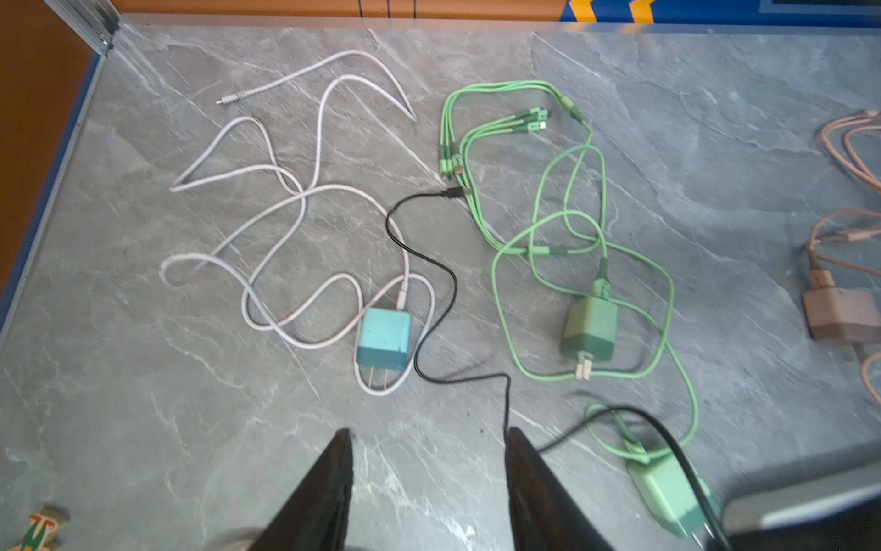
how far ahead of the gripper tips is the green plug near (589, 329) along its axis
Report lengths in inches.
5.5 inches
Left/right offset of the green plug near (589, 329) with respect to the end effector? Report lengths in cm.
12.8 centimetres to the right
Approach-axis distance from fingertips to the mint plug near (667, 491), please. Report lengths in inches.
2.9 inches
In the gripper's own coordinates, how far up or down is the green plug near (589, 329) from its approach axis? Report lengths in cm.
6.5 centimetres down
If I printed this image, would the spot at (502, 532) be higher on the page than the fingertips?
No
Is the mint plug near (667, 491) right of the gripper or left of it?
Right
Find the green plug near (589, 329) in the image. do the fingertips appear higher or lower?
Lower
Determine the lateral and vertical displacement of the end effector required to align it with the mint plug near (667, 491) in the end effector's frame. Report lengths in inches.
7.0 inches to the right, then 6.1 inches down
